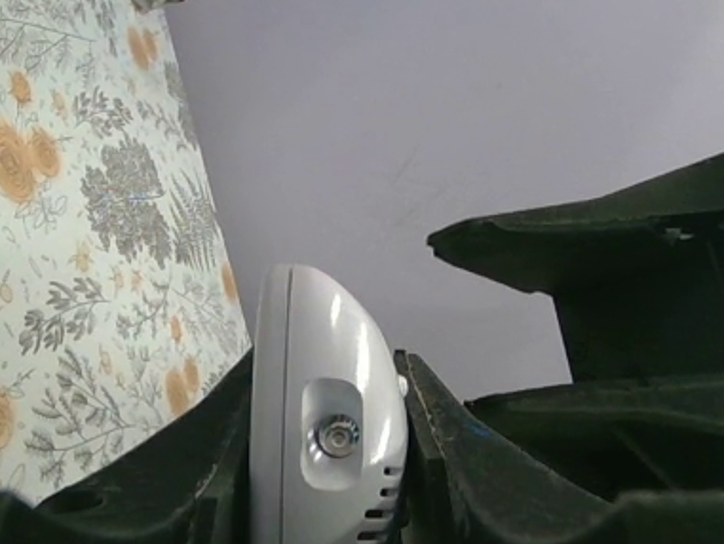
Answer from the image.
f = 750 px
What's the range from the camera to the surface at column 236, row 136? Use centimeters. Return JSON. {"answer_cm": 80.6}
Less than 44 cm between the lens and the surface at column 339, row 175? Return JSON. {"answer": false}
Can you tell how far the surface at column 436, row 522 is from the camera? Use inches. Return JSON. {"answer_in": 3.0}
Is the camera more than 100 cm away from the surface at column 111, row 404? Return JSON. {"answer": false}
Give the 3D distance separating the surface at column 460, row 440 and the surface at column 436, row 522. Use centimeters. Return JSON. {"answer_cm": 2.0}
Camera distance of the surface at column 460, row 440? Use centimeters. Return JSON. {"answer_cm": 9.5}
